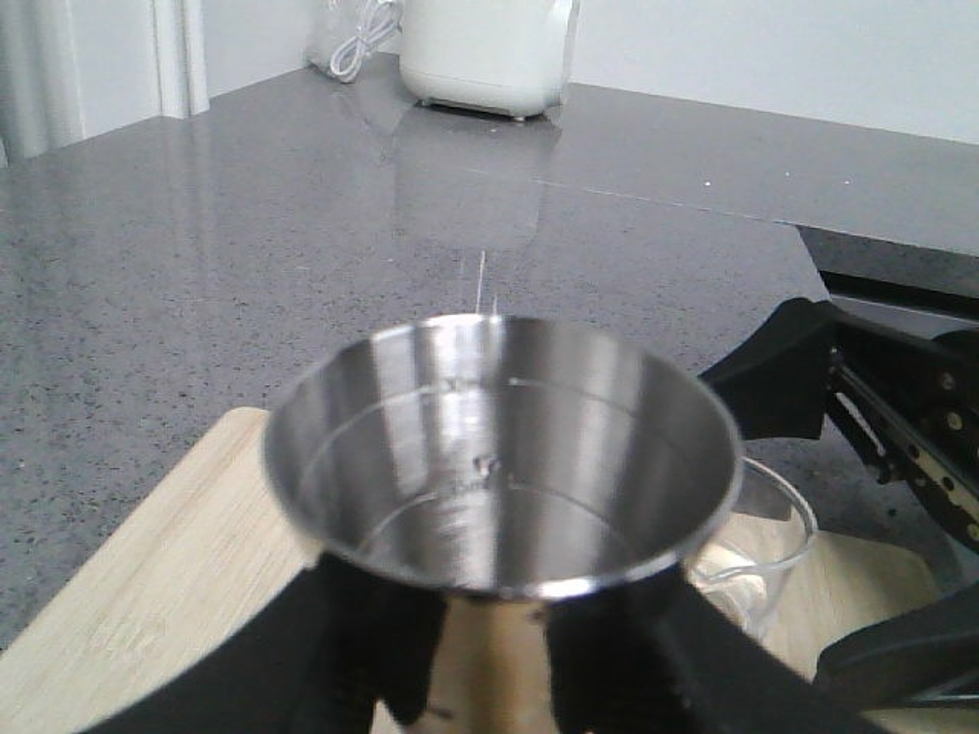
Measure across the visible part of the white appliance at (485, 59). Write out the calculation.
True span ≈ 20.6 cm
Edge pixels: (401, 59), (569, 59)
Span in pixels = 569 - 401 = 168 px
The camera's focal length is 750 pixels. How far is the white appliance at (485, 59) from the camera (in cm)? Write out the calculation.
Depth = focal length · true span / span in pixels = 750 · 20.6 / 168 = 92.0 cm
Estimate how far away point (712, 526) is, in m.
0.081
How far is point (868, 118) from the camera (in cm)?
116.3
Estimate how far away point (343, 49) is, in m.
1.010
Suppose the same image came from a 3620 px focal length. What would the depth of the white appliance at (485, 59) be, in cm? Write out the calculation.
Depth = focal length · true span / span in pixels = 3620 · 20.6 / 168 = 443.9 cm
